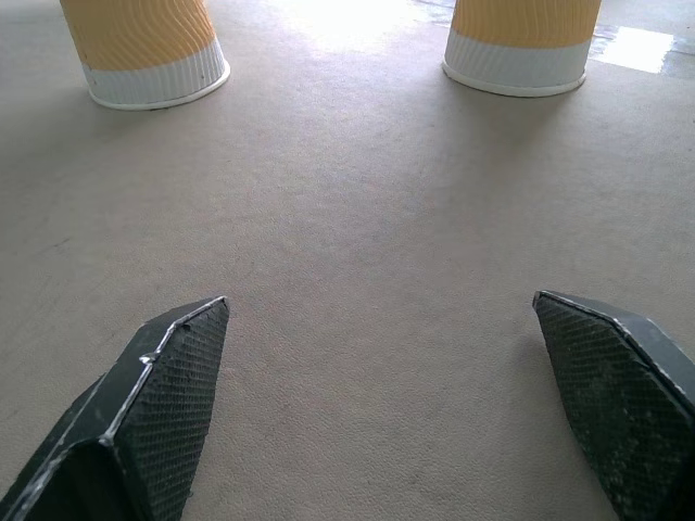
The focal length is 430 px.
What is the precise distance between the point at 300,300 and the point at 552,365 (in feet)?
0.199

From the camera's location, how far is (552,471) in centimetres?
8.3

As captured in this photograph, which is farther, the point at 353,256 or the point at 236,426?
the point at 353,256

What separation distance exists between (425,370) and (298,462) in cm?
3.5

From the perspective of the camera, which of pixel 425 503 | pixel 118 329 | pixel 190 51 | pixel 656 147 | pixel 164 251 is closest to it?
pixel 425 503

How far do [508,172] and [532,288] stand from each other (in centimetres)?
5.6

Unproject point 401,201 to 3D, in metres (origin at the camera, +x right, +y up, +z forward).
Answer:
(0.019, 0.019, 0.137)

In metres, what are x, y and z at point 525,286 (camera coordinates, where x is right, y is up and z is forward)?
(0.048, -0.007, 0.113)

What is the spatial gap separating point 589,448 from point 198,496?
0.234 feet

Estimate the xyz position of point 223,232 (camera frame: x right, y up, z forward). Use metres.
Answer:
(-0.036, 0.009, 0.131)

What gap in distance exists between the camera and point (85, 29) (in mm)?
186

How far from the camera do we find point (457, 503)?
0.265 feet

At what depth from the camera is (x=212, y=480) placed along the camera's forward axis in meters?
0.078

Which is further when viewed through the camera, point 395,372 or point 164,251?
point 164,251

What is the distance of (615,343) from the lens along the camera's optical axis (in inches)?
2.81

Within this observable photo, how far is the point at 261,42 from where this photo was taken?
0.819ft

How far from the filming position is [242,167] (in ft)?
0.524

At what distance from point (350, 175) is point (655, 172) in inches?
4.21

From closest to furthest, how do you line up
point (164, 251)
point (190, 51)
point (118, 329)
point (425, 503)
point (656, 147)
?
point (425, 503) → point (118, 329) → point (164, 251) → point (656, 147) → point (190, 51)

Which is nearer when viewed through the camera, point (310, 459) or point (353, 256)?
point (310, 459)

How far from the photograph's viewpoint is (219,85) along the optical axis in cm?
21.2

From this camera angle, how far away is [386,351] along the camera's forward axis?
103mm
